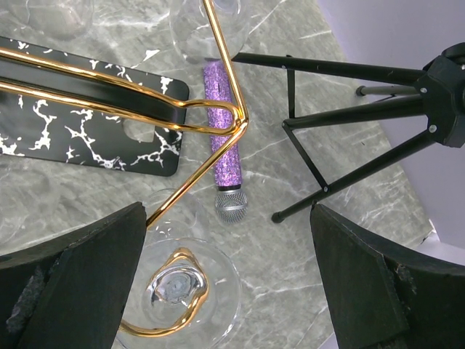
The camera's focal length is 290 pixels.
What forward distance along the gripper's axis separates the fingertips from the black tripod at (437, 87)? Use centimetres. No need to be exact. About 10 cm, forward only.
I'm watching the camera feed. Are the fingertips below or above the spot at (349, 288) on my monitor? The fingertips appear above the spot at (349, 288) in the photo.
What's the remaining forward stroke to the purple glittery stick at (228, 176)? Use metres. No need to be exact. Roughly 0.19 m ahead of the tips.
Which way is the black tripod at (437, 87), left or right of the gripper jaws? I'd say right.
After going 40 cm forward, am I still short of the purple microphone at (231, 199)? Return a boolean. false
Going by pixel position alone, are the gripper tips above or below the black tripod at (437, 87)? The gripper tips appear below the black tripod at (437, 87) in the image.
